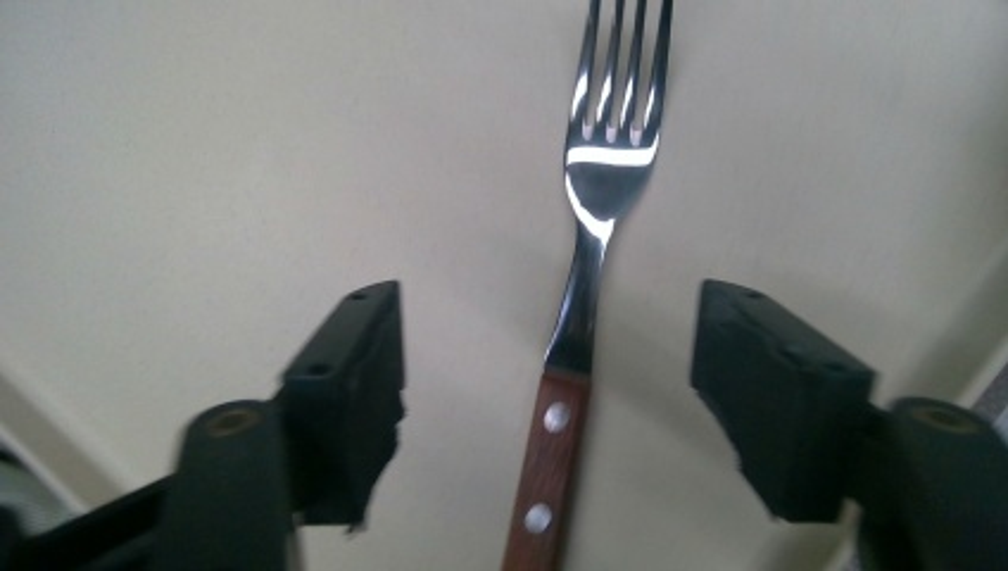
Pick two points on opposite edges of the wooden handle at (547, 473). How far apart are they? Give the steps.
True size: about 1.4 cm
Opposite edges: (524, 469), (574, 478)
Size in pixels = sqrt((574 - 524)^2 + (478 - 469)^2) = 51 px
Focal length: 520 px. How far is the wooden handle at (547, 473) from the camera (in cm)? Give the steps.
Depth = focal length * true size / size in pixels = 520 * 1.4 / 51 = 14.3 cm
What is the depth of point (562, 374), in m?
0.144
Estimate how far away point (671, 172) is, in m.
0.141
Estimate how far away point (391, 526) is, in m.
0.156
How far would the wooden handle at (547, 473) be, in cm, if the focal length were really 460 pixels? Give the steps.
Depth = focal length * true size / size in pixels = 460 * 1.4 / 51 = 12.6 cm
